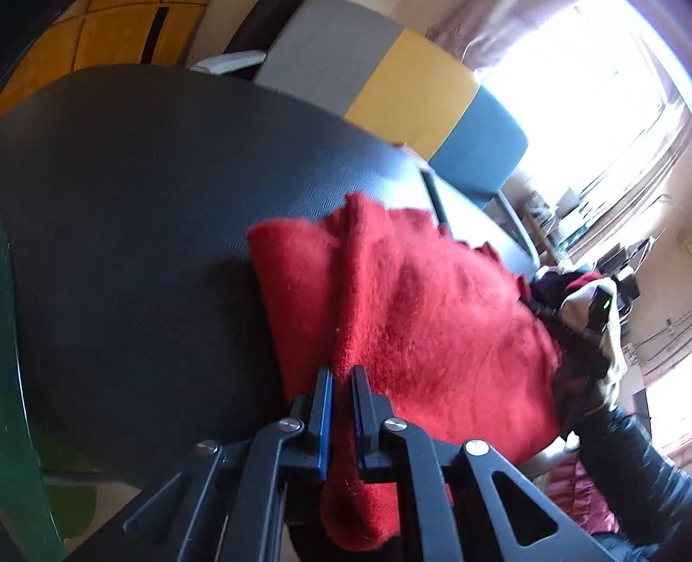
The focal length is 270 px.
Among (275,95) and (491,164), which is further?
(491,164)

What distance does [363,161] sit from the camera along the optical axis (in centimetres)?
33.3

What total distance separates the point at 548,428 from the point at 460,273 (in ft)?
0.633

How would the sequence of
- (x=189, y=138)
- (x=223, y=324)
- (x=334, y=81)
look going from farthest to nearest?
(x=334, y=81)
(x=189, y=138)
(x=223, y=324)

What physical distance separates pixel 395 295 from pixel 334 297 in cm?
4.2

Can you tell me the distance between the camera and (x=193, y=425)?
10.1cm

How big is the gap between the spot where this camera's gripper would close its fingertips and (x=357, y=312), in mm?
30

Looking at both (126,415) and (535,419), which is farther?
(535,419)

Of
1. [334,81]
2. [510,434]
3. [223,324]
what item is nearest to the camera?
[223,324]

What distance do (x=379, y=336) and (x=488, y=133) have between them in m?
1.136

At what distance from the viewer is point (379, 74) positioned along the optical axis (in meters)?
0.672

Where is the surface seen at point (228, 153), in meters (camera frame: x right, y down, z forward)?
(-0.108, -0.142, 0.210)

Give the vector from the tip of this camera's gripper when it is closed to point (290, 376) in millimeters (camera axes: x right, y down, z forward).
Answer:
(-24, 1, -10)

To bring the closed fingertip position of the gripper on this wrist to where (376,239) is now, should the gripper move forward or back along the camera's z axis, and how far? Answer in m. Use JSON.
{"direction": "forward", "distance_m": 0.045}

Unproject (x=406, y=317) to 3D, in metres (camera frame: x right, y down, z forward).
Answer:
(0.038, 0.010, 0.153)

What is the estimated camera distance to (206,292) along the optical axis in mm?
139

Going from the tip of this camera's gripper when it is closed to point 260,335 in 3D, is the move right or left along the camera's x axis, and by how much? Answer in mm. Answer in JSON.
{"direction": "left", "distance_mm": 45}

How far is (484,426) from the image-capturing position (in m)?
0.157

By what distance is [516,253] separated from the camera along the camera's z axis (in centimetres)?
53.6

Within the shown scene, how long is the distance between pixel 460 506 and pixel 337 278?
121 millimetres

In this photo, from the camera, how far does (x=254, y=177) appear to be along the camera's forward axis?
0.684 ft

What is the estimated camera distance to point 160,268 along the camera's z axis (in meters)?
0.129

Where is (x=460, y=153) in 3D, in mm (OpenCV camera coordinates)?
(480, -597, 880)

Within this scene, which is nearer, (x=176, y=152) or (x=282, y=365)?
(x=282, y=365)

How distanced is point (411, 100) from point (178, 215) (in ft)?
3.161

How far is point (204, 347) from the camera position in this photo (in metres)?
0.123

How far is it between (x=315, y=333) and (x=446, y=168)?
1.071 metres
